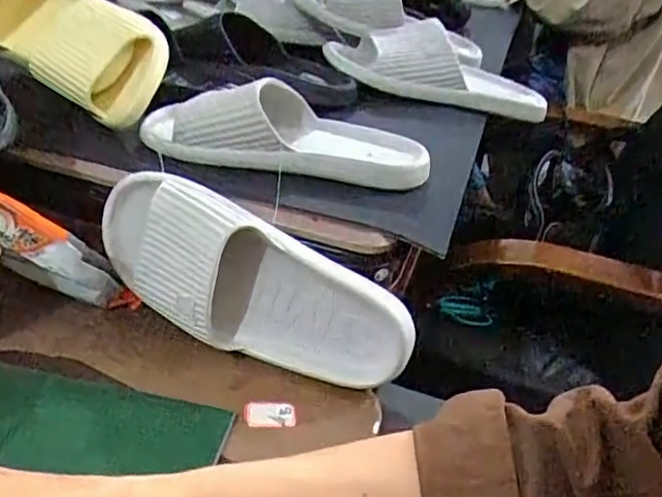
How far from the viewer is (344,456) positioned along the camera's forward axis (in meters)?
0.31

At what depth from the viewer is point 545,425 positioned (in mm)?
295

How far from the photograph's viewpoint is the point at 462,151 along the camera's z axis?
82.1 centimetres

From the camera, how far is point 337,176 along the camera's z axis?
544 mm

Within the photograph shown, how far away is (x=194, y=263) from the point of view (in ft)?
1.51

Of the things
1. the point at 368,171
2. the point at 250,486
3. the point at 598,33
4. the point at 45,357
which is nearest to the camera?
the point at 250,486

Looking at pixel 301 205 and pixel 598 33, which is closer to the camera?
pixel 301 205

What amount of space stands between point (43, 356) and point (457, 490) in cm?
33.7

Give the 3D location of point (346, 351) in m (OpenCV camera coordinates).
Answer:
(0.012, 0.079, 0.474)

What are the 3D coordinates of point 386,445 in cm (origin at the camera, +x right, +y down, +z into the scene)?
(2.8, 9.9, 31.0)

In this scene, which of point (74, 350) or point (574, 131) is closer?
point (74, 350)

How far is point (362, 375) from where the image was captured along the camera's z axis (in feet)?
1.56

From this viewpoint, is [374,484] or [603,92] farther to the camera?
[603,92]

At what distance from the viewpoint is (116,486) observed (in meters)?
0.29

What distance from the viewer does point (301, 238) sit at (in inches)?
19.35

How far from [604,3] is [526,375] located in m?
0.84

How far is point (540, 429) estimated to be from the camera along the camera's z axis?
0.29 metres

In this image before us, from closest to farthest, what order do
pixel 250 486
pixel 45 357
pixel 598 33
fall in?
pixel 250 486 < pixel 45 357 < pixel 598 33

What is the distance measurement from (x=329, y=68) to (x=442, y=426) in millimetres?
496

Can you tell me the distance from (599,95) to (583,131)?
8.6 cm

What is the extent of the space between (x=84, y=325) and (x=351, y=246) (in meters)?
0.23

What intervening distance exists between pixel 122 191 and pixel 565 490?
0.39 metres

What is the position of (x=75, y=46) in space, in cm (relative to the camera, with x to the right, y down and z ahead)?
(-25.8, -20.4, 62.5)
